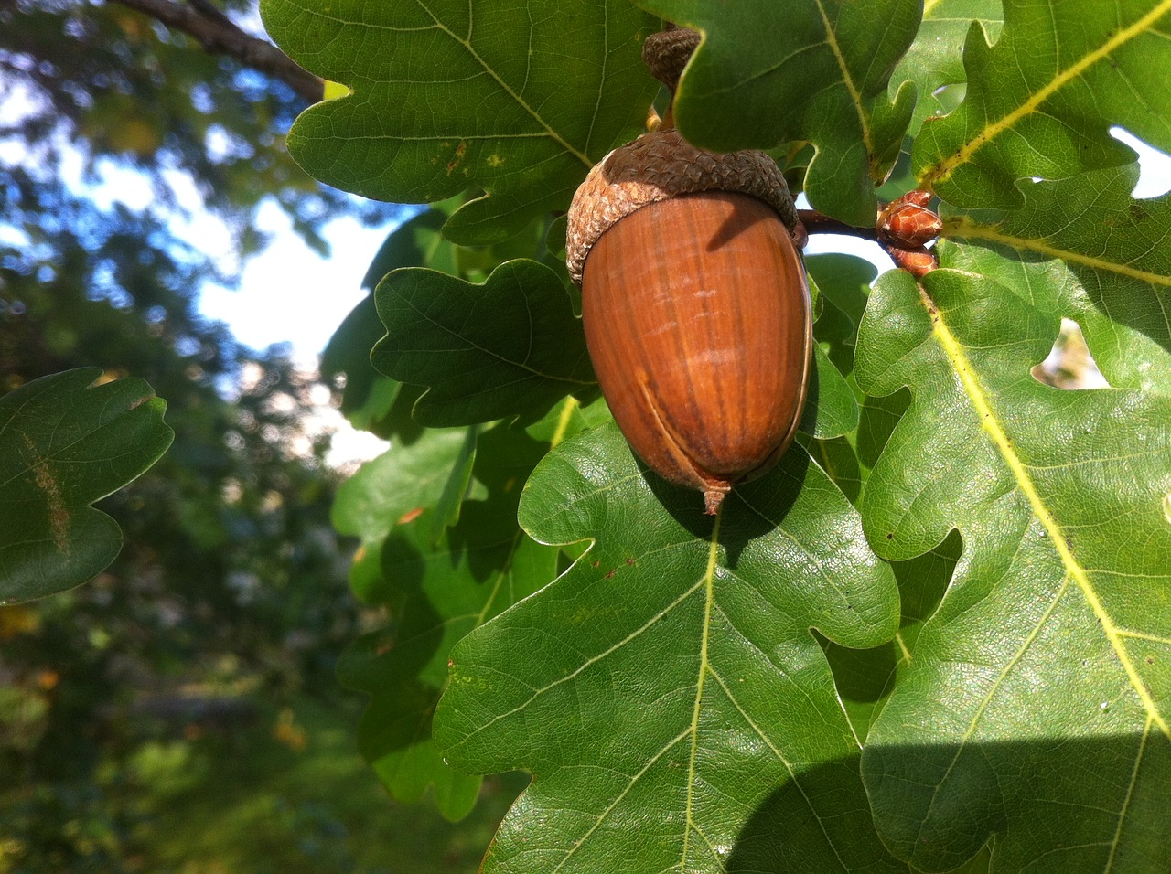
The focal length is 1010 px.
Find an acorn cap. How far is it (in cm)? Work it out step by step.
Location: (664, 182)
Opposite edges: (571, 205), (774, 163)
Apparent size = sqrt((774 - 571)**2 + (205 - 163)**2) = 207 px
Physical size ~ 1.6 cm
Distance from the camera = focal length * physical size / apparent size = 1010 * 1.6 / 207 = 7.8 cm
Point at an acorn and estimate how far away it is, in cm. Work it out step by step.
Location: (693, 301)
Opposite edges: (648, 41), (714, 511)
Apparent size = sqrt((714 - 648)**2 + (511 - 41)**2) = 475 px
Physical size ~ 3.4 cm
Distance from the camera = focal length * physical size / apparent size = 1010 * 3.4 / 475 = 7.2 cm
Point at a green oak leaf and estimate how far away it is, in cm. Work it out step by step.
Location: (440, 619)
Opposite edges: (384, 784), (507, 430)
Apparent size = sqrt((507 - 384)**2 + (784 - 430)**2) = 375 px
Physical size ~ 4.0 cm
Distance from the camera = focal length * physical size / apparent size = 1010 * 4.0 / 375 = 10.8 cm
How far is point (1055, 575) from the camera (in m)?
0.07
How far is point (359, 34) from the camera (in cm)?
7.5
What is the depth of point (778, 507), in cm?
8.0
